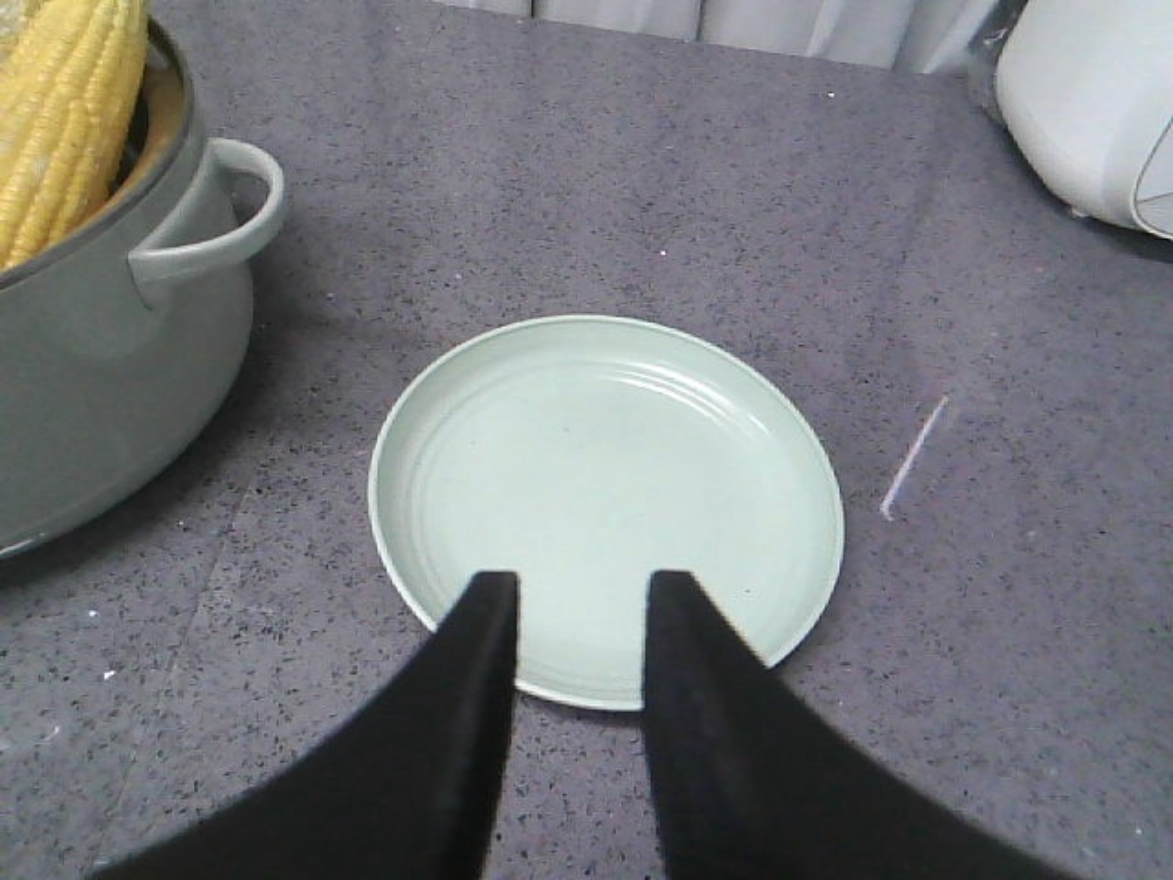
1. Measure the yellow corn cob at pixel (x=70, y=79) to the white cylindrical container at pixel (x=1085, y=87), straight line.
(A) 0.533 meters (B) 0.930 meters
A
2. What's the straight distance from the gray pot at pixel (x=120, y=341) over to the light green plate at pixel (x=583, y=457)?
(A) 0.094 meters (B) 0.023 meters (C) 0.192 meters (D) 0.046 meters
C
